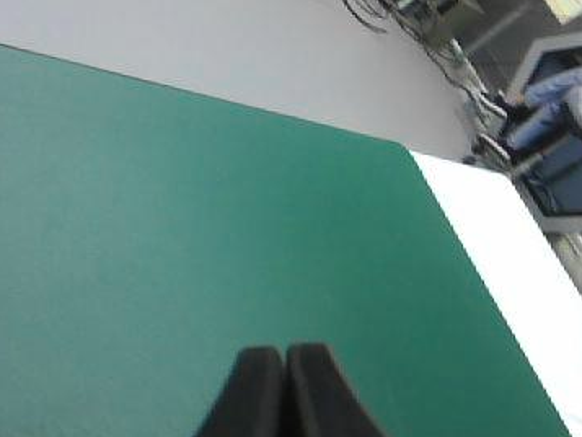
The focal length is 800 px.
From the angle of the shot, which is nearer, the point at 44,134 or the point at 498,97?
the point at 44,134

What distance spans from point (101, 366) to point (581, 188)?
3.867 metres

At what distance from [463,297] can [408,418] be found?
25.5 cm

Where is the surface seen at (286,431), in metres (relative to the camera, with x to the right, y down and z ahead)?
(-0.001, 0.026, 0.098)

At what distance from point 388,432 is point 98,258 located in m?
0.280

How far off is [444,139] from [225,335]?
354.4 cm

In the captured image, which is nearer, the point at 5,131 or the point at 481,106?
the point at 5,131

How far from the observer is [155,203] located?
1.955 feet

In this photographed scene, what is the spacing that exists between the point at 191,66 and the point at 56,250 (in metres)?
2.131

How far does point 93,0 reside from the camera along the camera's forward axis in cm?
235.1

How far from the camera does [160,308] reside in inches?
21.08

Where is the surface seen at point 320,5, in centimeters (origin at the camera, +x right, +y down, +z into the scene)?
(13.8, -100.3, 376.5)

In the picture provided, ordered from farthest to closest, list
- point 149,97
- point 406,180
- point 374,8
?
point 374,8
point 406,180
point 149,97

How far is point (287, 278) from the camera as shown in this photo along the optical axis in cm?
67.0

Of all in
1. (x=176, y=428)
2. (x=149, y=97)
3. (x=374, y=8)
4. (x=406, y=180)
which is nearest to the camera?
(x=176, y=428)

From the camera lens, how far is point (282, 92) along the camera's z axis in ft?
9.668

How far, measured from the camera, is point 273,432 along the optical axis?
0.300 ft

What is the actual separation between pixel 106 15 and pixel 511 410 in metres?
1.883

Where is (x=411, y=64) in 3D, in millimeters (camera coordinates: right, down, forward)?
(644, -825, 4296)

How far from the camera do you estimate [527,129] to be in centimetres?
403.2

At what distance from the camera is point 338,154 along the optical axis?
0.883 m

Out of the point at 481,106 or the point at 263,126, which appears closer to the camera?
the point at 263,126

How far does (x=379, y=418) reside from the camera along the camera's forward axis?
0.652m
